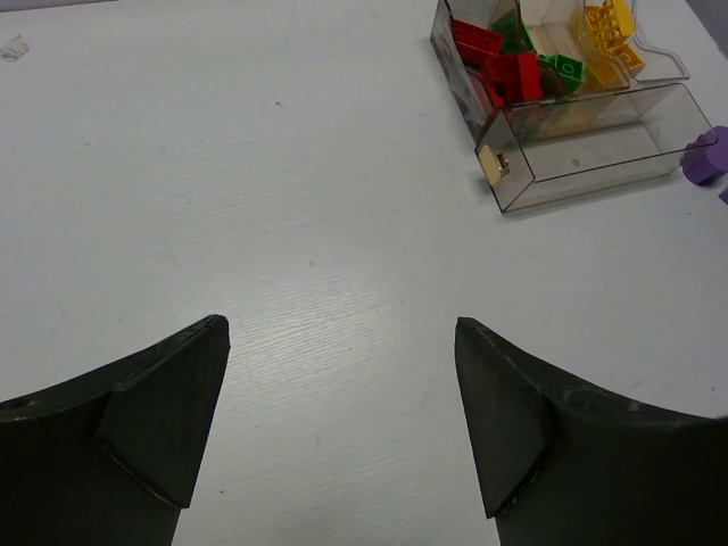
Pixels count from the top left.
Input: Under 74 centimetres from the camera, the spot at pixel (364, 319)? Return a boolean.
Output: true
Input: depth from camera for the spot at pixel (246, 35)
Roughly is fine. Write numbers in words.
Output: forty-nine centimetres
Input: Report the depth value at the spot at pixel (532, 40). Roughly is fine. Write numbers in words.
Output: fifty-four centimetres
Input: Compare the depth of the spot at pixel (413, 438) and the spot at pixel (315, 173); which is closer to the camera?
Output: the spot at pixel (413, 438)
Input: distance camera the spot at pixel (312, 338)
Roughly is fine. Write numbers in words.
Output: thirty-nine centimetres
Input: What's the distance to the spot at pixel (118, 166) from the camera position? Roughly is fine. Write numbers in words.
Output: forty-one centimetres
